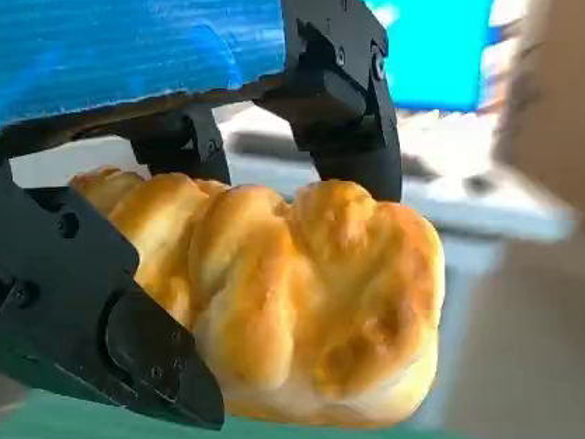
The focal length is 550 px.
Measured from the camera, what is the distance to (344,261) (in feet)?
0.414

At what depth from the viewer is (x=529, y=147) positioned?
3.086m

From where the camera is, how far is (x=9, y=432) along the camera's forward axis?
33.4 centimetres

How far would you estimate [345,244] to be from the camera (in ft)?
0.413

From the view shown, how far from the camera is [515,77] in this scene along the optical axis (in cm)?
313.1

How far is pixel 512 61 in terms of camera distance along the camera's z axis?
313.3 centimetres

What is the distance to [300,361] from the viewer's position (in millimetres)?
123

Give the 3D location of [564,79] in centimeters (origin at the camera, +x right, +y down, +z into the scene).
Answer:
(146.6, -75.6, 291.6)

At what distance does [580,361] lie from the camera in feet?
6.415

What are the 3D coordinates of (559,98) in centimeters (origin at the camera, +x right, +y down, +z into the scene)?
(144.4, -65.5, 294.2)

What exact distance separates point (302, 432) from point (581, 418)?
60.53 inches

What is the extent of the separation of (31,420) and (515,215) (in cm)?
71.9

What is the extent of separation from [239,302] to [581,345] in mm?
2289

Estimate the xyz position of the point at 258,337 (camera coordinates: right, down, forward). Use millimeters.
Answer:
(-7, 24, 117)

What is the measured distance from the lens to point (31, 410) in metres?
0.356
